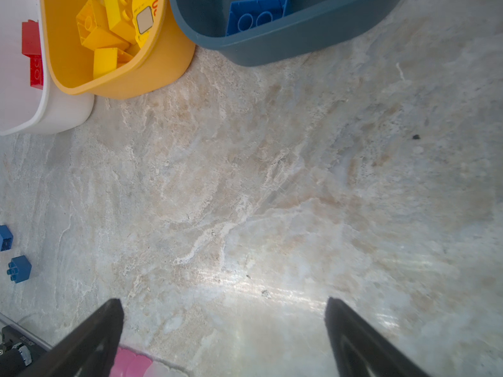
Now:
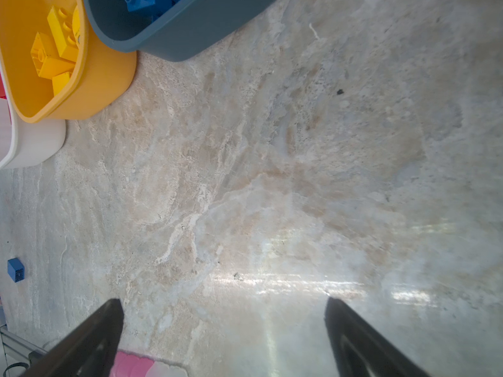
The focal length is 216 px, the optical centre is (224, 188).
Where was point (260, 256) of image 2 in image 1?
[295, 278]
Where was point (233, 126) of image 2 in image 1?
[291, 145]
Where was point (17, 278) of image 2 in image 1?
[3, 247]
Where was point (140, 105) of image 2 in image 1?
[188, 99]
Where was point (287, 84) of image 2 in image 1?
[359, 116]
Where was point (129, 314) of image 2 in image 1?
[132, 308]
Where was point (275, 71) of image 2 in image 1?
[349, 100]
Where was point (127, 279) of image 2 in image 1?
[137, 272]
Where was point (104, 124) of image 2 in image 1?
[140, 109]
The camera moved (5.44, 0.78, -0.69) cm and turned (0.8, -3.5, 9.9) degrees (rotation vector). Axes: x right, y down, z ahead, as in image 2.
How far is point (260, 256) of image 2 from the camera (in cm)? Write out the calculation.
Same point in image 1: (295, 278)
Lens distortion: small
Without the rotation = (295, 278) rotated by (-0.8, 3.5, -9.9) degrees = (326, 269)
Parallax in x = 326 - 260 = 66 px
Pixels from centre = 326 - 224 = 102 px
Depth = (focal length * move right - pixels from centre * move ahead) / parallax = (216 * 5.44 - 102 * (-0.69)) / 66 = (1175.04 - (-70.38)) / 66 = 1245.42 / 66 = 18.9 cm
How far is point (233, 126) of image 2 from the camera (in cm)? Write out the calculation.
Same point in image 1: (291, 145)
Lens distortion: small
Without the rotation = (291, 145) rotated by (-0.8, 3.5, -9.9) degrees = (297, 135)
Parallax in x = 297 - 233 = 64 px
Pixels from centre = 297 - 224 = 73 px
Depth = (focal length * move right - pixels from centre * move ahead) / parallax = (216 * 5.44 - 73 * (-0.69)) / 64 = (1175.04 - (-50.37)) / 64 = 1225.41 / 64 = 19.1 cm
